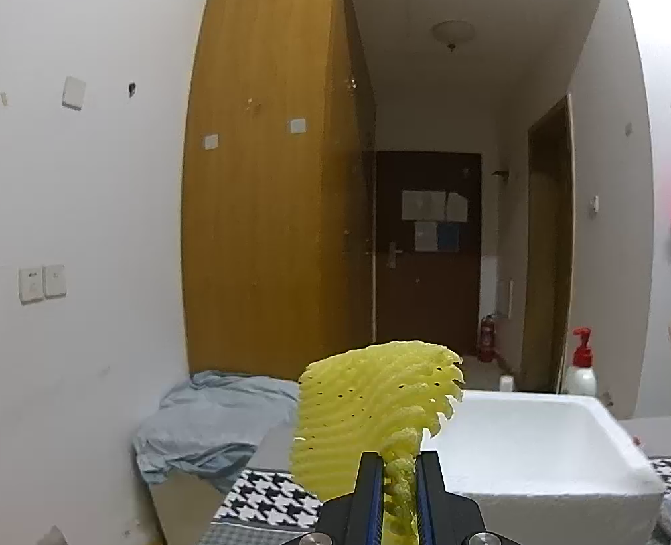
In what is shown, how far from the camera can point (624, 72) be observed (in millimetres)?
1323

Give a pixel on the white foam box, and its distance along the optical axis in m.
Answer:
(554, 467), 0.304 m

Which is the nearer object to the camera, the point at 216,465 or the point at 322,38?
the point at 216,465

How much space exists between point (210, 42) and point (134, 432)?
159.2 centimetres

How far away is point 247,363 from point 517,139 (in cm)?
280.7

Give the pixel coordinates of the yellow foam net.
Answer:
[368,407]

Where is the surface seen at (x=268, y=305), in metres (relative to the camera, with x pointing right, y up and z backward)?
(-0.260, -0.122, -1.568)

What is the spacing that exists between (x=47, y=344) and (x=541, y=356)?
2949mm

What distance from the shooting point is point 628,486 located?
0.16m

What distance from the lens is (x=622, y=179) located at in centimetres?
144.5

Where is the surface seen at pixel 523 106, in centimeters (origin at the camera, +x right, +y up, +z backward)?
(142.7, 141.8, -287.6)

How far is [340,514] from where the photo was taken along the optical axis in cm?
7.7

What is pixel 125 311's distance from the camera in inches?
48.44

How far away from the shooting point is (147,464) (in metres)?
1.08

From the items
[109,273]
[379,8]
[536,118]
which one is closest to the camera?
[109,273]

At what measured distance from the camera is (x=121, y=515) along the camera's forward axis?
1.02 metres

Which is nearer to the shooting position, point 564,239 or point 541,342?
point 564,239

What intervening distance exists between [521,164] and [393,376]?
333.1 cm

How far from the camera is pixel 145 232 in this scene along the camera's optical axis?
1356 mm
